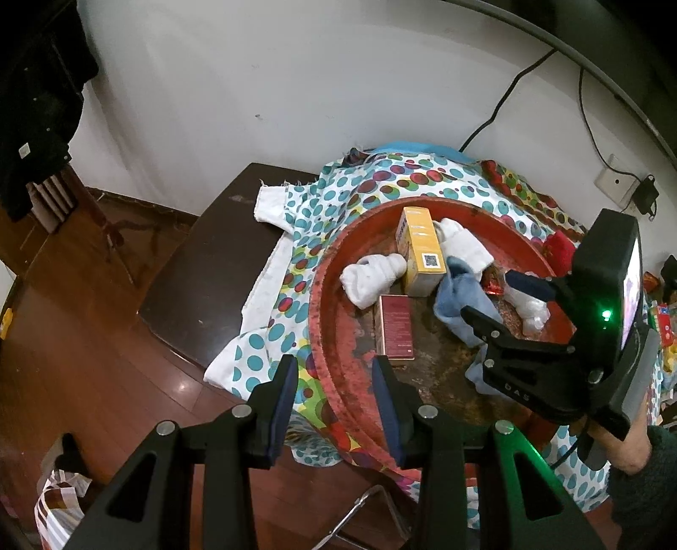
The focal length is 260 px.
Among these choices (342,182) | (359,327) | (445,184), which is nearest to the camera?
(359,327)

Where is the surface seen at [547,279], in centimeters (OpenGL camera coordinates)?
(19.0, 1.1, -17.3)

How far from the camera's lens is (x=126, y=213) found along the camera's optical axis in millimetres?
1123

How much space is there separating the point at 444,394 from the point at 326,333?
0.431ft

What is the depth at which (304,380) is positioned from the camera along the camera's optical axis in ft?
0.743

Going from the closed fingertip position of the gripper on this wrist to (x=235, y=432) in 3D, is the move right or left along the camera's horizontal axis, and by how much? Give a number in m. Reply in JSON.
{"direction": "left", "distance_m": 0.029}

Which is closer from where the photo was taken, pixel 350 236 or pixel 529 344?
pixel 529 344

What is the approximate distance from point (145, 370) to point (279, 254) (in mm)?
848

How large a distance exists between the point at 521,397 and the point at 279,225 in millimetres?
460

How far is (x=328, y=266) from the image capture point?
0.243 m

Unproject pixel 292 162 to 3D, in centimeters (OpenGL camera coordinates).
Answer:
(-10.4, 32.3, -58.5)

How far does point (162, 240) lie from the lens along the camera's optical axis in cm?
104.5

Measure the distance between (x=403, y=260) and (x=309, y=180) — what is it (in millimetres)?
409

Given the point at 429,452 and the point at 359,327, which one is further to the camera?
the point at 359,327

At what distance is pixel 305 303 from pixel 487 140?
0.427 meters

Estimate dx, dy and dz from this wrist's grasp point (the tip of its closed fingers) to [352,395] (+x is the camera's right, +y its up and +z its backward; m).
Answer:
(0.017, -0.059, -0.092)

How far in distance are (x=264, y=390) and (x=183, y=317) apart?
399mm

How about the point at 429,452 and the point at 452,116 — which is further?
the point at 452,116

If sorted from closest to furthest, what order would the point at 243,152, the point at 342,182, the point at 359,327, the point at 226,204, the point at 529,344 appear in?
the point at 529,344 → the point at 359,327 → the point at 342,182 → the point at 226,204 → the point at 243,152

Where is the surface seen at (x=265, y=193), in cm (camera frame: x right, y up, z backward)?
(-15.5, 22.2, -54.3)

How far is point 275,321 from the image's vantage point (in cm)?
30.0

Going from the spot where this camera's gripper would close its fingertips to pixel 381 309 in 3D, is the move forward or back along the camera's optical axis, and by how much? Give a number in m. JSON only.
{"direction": "forward", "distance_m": 0.103}

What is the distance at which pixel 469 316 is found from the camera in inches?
7.68

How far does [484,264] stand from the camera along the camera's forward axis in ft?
0.846

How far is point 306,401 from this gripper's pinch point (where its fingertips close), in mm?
113

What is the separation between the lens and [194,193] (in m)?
0.855

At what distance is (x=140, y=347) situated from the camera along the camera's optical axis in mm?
859
